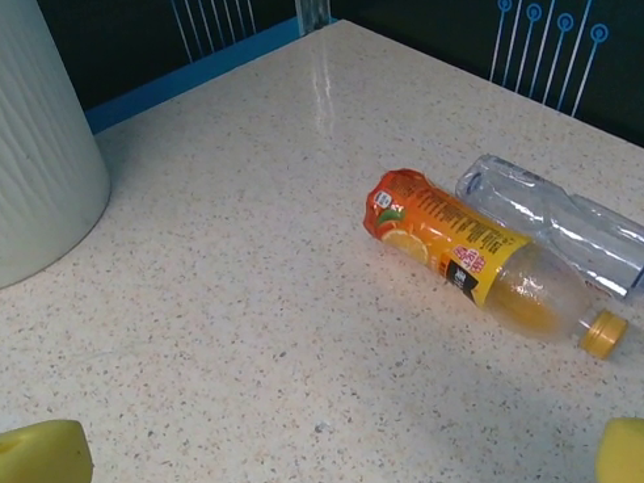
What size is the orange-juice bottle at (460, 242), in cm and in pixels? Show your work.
Real size ~ 19.8 cm
Edge pixels: (377, 187), (613, 345)
Apparent size = sqrt((613 - 377)**2 + (345 - 187)**2) = 284 px
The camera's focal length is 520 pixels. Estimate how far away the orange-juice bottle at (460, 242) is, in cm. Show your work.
Depth = focal length * real size / apparent size = 520 * 19.8 / 284 = 36.3 cm
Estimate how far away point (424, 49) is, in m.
0.679
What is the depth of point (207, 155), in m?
0.553
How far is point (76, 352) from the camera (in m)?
0.396
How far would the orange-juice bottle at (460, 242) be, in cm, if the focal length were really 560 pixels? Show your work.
Depth = focal length * real size / apparent size = 560 * 19.8 / 284 = 39.0 cm
